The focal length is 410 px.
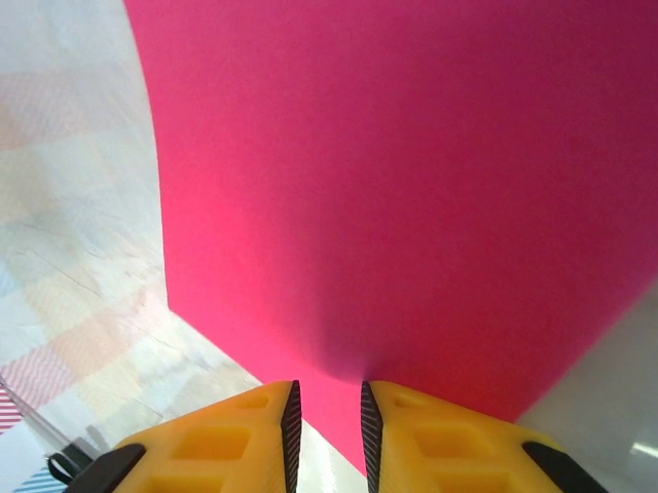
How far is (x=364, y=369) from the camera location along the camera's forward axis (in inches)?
3.57

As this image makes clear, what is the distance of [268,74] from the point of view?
70 millimetres

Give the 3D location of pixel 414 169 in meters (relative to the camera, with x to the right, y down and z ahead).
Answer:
(0.014, -0.012, 0.062)

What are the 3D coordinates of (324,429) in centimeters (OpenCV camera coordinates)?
(0.0, 5.1, 11.2)

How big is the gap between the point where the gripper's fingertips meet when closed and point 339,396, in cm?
0.9

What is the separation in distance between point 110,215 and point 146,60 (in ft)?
0.196

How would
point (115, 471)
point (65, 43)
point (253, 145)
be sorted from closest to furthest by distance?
point (115, 471), point (253, 145), point (65, 43)

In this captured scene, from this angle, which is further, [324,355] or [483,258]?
[324,355]

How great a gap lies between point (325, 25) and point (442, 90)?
2.1cm

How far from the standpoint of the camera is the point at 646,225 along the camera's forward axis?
48 millimetres

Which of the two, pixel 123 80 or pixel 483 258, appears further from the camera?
pixel 123 80

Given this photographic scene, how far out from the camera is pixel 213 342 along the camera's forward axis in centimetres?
12.7

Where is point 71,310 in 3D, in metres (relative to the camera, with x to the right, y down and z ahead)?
(-0.126, 0.031, 0.200)

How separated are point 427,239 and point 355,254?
1.5cm

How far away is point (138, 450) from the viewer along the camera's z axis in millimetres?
61

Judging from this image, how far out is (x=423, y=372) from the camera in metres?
0.081

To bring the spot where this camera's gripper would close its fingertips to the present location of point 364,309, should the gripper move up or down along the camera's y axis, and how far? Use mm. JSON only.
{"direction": "up", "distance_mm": 23}

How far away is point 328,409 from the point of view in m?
0.106

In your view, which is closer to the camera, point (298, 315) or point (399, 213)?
point (399, 213)

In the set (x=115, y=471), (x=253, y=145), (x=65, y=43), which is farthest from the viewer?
(x=65, y=43)

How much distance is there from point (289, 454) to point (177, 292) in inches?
2.61

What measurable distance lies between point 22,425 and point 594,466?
717 millimetres

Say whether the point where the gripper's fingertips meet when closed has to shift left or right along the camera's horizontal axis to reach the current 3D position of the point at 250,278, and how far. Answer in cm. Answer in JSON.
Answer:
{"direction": "left", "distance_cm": 2.0}

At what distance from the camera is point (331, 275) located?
0.273 feet

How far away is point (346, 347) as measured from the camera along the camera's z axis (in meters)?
0.091

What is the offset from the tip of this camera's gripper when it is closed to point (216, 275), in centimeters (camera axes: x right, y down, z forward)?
(-3.0, -2.8, 1.6)

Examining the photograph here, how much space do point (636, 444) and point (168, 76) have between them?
107 mm
